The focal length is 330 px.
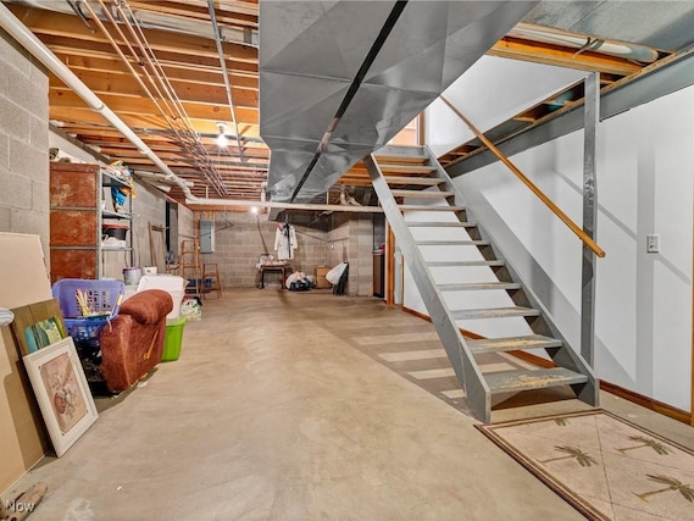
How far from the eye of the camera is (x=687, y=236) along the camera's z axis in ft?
6.28

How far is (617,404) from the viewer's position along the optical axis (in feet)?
7.13

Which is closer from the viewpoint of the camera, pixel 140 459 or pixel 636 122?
pixel 140 459

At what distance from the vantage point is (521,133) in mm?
3134

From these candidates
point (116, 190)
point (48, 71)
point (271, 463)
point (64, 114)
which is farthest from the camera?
point (116, 190)

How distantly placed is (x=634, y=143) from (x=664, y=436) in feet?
5.91

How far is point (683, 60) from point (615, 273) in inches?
52.6

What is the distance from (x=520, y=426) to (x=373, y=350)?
174 centimetres

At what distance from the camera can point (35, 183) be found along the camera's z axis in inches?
87.8

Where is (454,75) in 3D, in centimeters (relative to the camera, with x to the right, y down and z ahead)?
(57, -97, 174)

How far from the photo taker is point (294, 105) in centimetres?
201

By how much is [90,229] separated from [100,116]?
44.6 inches

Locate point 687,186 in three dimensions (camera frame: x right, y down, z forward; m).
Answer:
(2.02, -0.44, 1.92)

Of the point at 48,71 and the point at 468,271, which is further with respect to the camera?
the point at 468,271

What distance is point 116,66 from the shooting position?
8.59 ft

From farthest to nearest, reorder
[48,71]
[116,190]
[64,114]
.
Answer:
[116,190] > [64,114] > [48,71]

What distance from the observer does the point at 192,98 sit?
3.11 m

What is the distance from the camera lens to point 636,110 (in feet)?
7.14

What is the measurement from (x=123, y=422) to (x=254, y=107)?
2718 millimetres

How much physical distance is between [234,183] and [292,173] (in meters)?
3.17

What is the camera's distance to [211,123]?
3838 millimetres

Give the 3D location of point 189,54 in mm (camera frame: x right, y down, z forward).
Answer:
(-1118, -1470, 2426)

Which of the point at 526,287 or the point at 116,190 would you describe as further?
the point at 116,190
